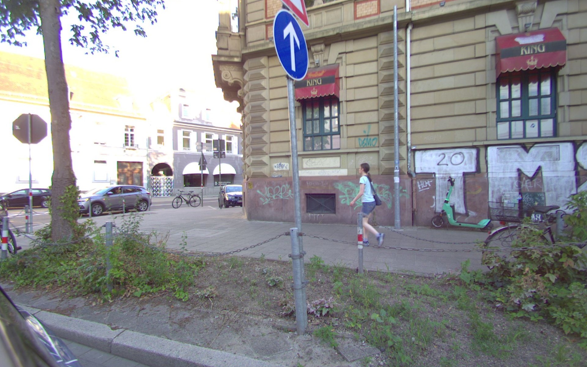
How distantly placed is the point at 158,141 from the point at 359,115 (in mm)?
35961

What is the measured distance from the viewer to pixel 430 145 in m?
7.54

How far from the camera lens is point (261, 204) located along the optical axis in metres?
9.19

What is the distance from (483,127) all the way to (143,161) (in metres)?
32.1

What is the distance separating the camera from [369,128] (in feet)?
26.7

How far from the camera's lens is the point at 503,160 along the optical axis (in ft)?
23.0

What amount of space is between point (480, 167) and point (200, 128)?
33719mm

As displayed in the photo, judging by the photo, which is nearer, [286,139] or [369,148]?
[369,148]

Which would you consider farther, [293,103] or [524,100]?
[524,100]

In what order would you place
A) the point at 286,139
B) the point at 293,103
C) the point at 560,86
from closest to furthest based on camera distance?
the point at 293,103, the point at 560,86, the point at 286,139

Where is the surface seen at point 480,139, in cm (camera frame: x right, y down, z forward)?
(435, -100, 720)

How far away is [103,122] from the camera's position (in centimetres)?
2949

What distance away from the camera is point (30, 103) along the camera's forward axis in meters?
25.4

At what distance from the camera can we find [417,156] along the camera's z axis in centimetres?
775

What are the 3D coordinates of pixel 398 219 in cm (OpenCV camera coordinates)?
(252, 84, 739)

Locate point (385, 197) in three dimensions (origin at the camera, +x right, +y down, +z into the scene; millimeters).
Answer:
(1674, 240, 5634)

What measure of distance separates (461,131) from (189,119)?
1318 inches

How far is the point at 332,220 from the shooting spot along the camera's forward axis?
328 inches

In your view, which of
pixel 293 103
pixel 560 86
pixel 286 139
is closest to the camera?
pixel 293 103

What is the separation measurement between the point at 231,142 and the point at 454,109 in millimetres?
35140

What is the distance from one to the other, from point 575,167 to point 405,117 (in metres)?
3.56

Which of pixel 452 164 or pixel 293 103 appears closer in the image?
pixel 293 103

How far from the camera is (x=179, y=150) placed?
34879mm
